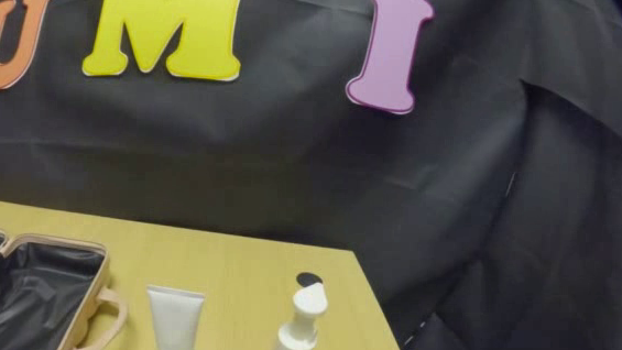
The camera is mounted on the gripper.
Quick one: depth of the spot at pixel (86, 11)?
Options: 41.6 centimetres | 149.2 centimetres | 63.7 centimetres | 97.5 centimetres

63.7 centimetres

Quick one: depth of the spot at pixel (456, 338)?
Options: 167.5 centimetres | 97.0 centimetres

97.0 centimetres

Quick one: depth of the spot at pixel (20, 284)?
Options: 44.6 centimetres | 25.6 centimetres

44.6 centimetres

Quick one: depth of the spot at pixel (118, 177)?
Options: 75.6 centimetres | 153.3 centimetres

75.6 centimetres

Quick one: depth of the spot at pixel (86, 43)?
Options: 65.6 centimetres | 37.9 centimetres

65.6 centimetres

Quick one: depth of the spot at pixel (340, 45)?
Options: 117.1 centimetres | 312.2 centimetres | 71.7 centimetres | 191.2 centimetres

71.7 centimetres

